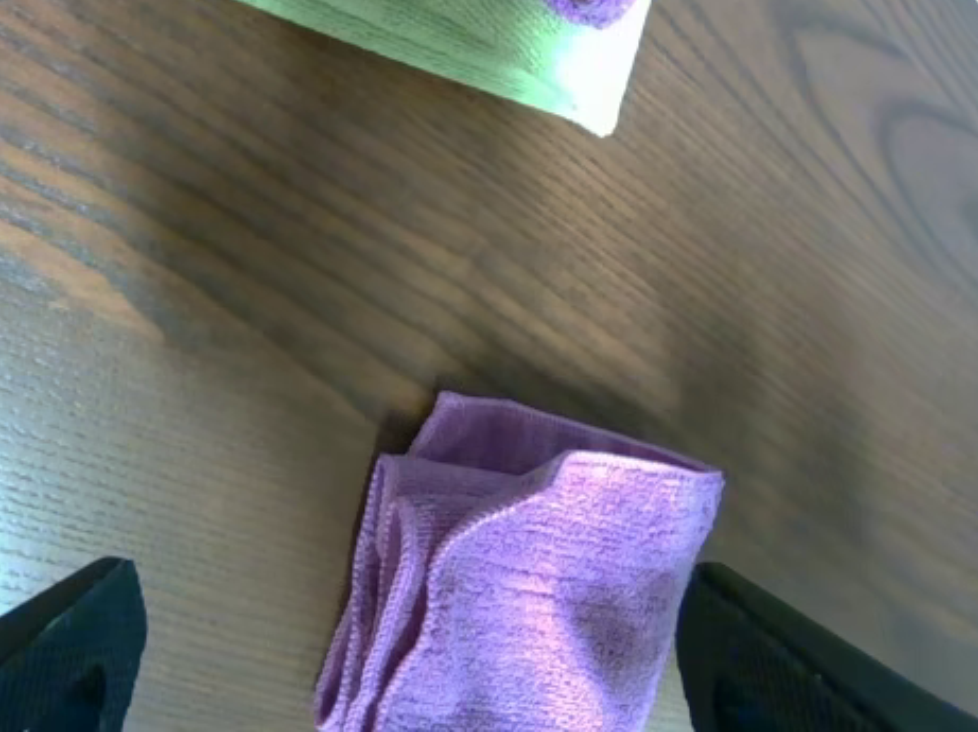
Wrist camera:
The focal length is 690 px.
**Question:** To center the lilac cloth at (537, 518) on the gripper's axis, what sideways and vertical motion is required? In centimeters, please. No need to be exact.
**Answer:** Move the gripper 4 centimeters to the right and 8 centimeters down.

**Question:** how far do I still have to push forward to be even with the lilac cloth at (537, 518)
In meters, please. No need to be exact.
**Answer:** It's 0.11 meters.

